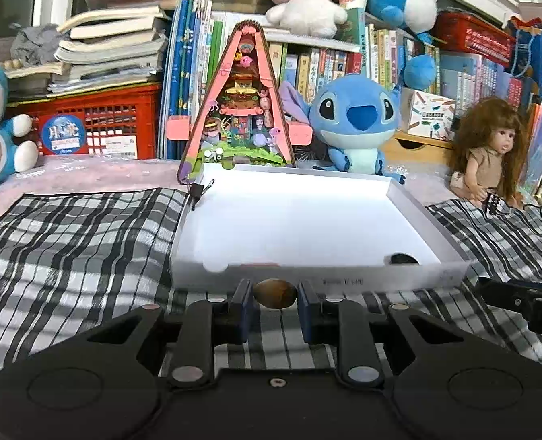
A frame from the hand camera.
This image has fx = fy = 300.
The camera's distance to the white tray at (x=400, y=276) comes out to 0.259 m.
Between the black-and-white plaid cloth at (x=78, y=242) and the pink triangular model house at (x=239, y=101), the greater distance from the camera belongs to the pink triangular model house.
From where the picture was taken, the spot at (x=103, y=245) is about 0.272 m away.
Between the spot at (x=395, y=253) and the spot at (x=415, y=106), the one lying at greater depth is the spot at (x=415, y=106).
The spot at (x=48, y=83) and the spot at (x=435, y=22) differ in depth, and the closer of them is the spot at (x=48, y=83).
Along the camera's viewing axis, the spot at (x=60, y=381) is 0.048 m out.
